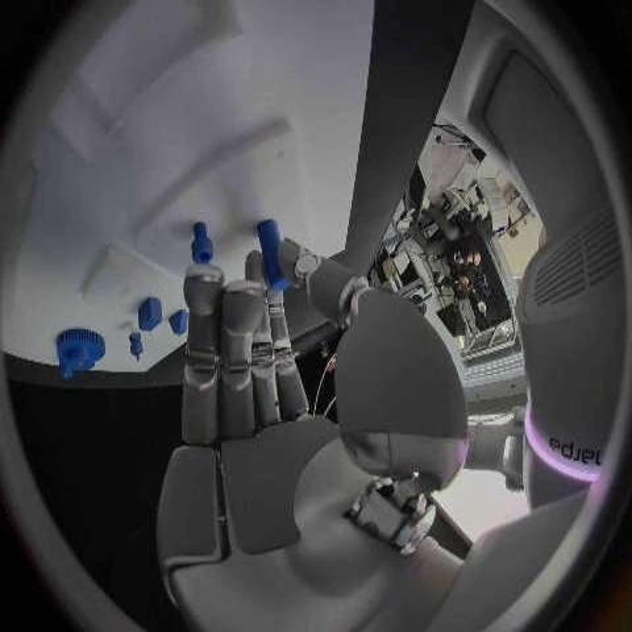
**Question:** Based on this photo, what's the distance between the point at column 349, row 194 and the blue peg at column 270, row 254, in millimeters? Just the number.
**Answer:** 96

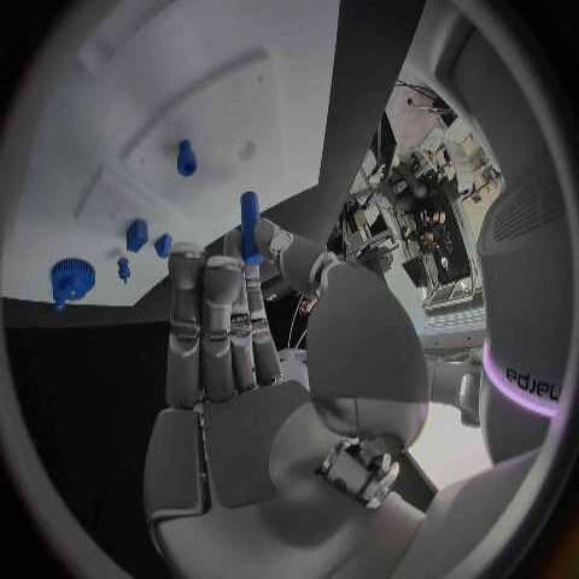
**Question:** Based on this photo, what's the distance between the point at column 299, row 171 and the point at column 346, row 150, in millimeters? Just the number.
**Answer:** 74

